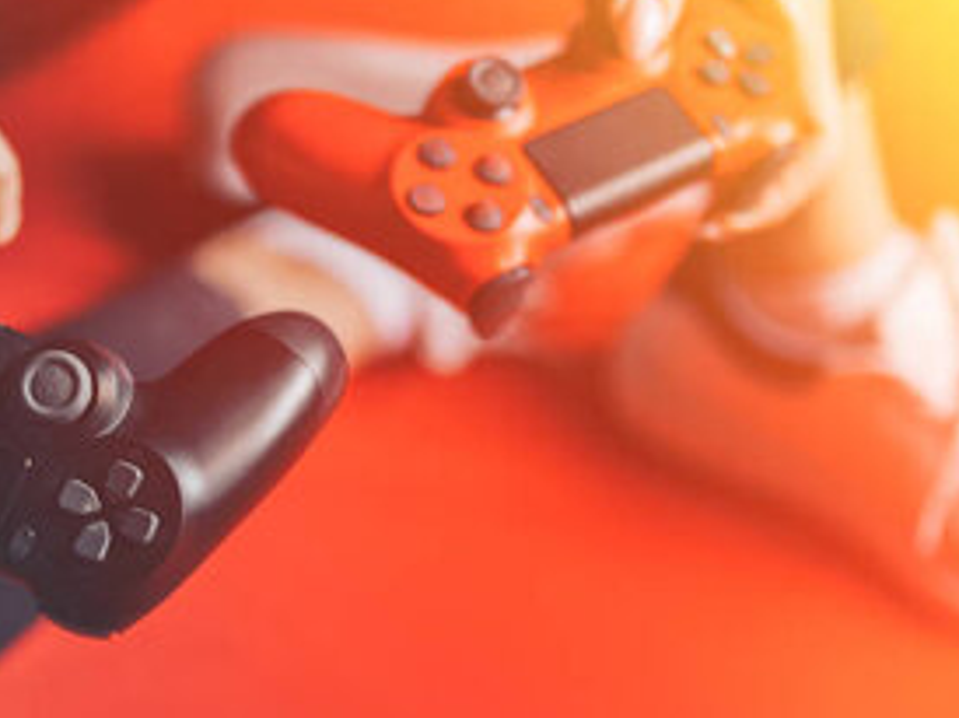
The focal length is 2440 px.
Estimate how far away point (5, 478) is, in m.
0.624
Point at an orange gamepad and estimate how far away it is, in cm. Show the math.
Position in the image: (547, 159)
Endpoints: (267, 201), (799, 103)
Span in the image = √((799 − 267)² + (201 − 103)²) = 541 px
Physical span ≈ 15.7 cm
Depth = focal length × physical span ÷ span in the image = 2440 × 15.7 ÷ 541 = 70.8 cm
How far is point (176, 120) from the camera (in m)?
0.786
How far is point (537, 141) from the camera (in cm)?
70.0
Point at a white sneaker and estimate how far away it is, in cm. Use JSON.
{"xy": [932, 453], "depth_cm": 83.4}
